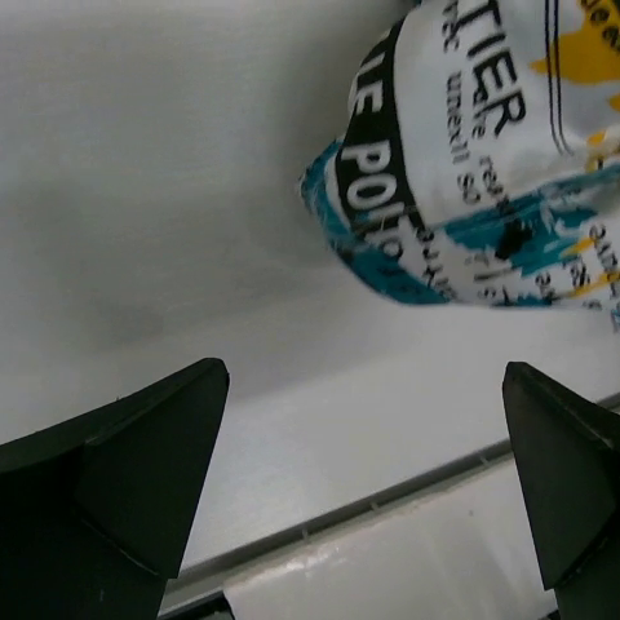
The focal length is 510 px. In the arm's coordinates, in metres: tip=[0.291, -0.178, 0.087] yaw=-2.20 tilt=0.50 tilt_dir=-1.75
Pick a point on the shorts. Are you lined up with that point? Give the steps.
Shorts: pixel (545, 194)
Where the gripper would land: (286, 254)
Error right in the picture ≈ 0.048 m
Error up in the picture ≈ 0.050 m
Picture right, in the arm's axes = (cos(yaw), sin(yaw)) = (cos(-2.20), sin(-2.20)) = (-0.589, -0.808)
Picture up, in the arm's axes = (-sin(yaw), cos(yaw)) = (0.808, -0.589)
Move = error right × picture right + error up × picture up = 0.048 × (-0.589, -0.808) + 0.050 × (0.808, -0.589) = (0.012, -0.068) m
Goal = tip + move = (0.291, -0.178) + (0.012, -0.068) = (0.303, -0.246) m
Distance to move = √(0.012² + (-0.068)²) = 0.069 m
Lined up (within 0.02 m)? 0.069 ≥ 0.02, so no
